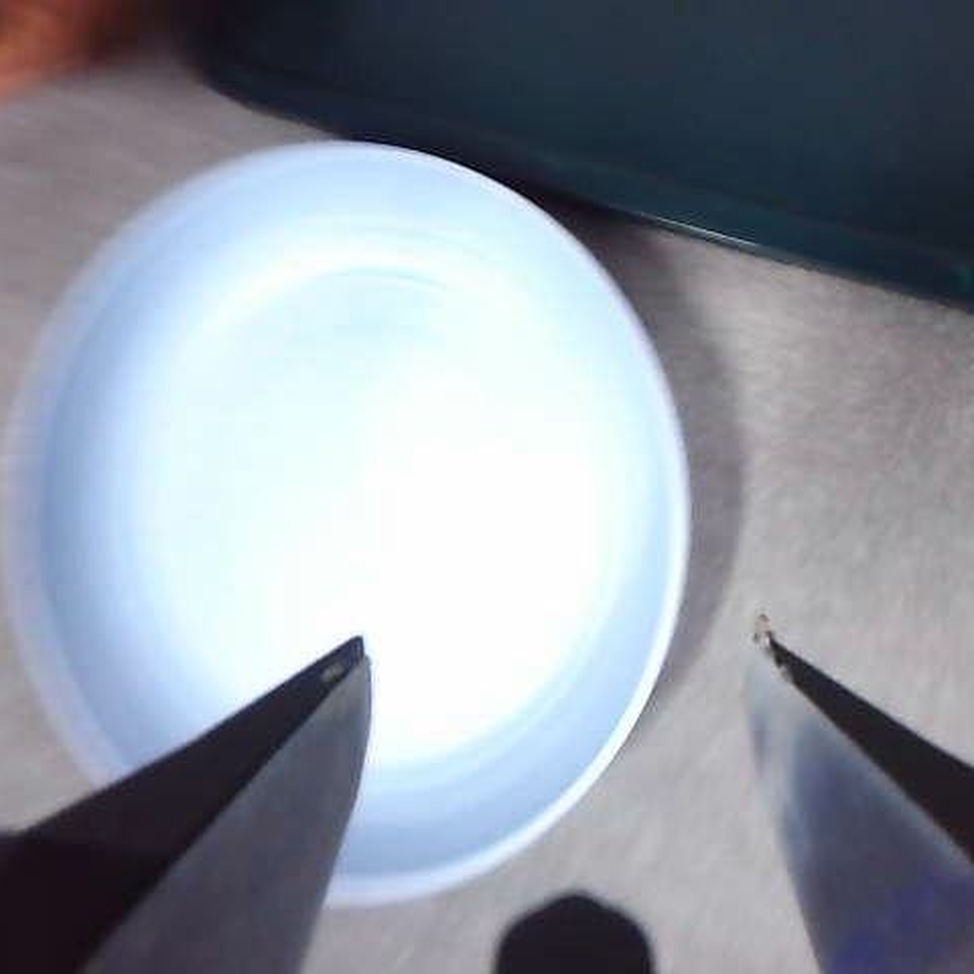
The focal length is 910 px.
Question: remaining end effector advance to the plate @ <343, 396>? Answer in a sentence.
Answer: Only counting the approach direction, the plate @ <343, 396> is forward of the fingertip plane by 14.7 cm.

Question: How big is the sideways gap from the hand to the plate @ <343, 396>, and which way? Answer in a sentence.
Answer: Measured left/right from the fingertips, the plate @ <343, 396> sits 6.4 cm left.

